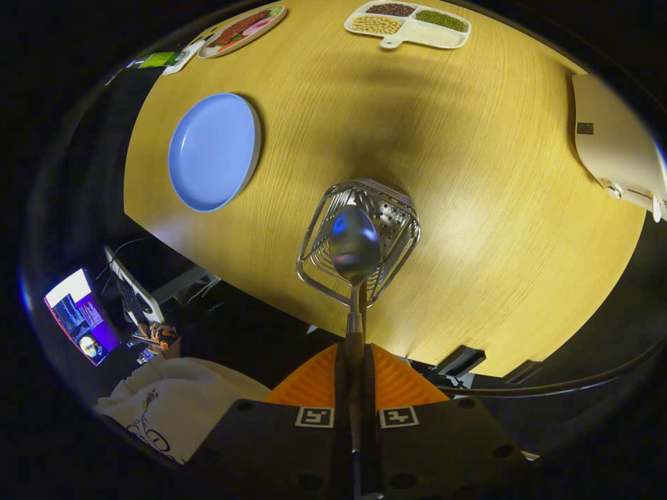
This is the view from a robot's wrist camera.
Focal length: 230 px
The picture puts the blue plate at pixel (213, 151) at a depth of 280 millimeters.
From the viewpoint of this photo, the wooden table at pixel (497, 209) is 195 millimeters away.
The z-distance from the camera to point (520, 312) is 223 millimeters.
Between point (436, 155) and point (324, 151), the one that lies farther from the camera is point (324, 151).
Going straight from the blue plate at pixel (213, 151) to the wooden table at pixel (497, 209) covers 388 millimeters.
For point (431, 251) versus point (285, 253), closer to the camera is point (431, 251).
Seen from the camera, point (384, 115) lies at a depth of 200 millimeters.
